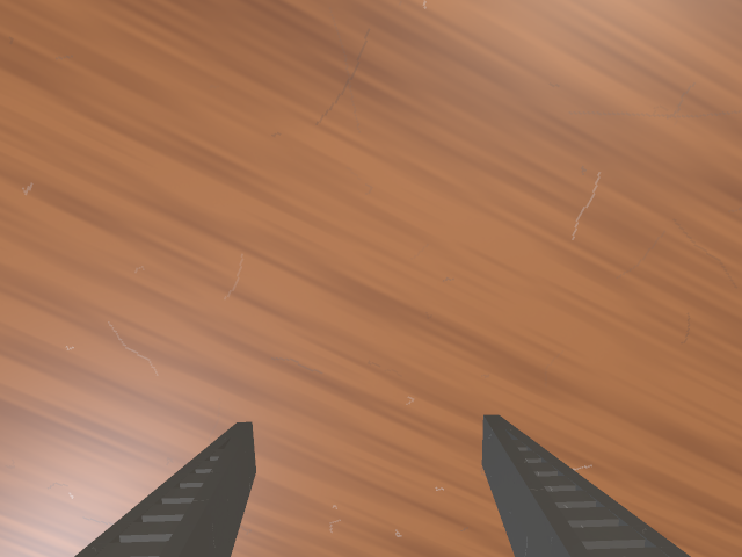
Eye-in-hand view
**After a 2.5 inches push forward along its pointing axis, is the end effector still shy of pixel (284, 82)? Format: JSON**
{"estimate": false}

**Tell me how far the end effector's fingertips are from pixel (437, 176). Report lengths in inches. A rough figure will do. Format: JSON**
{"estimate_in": 3}

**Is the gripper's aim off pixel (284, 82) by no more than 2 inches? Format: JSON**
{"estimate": false}

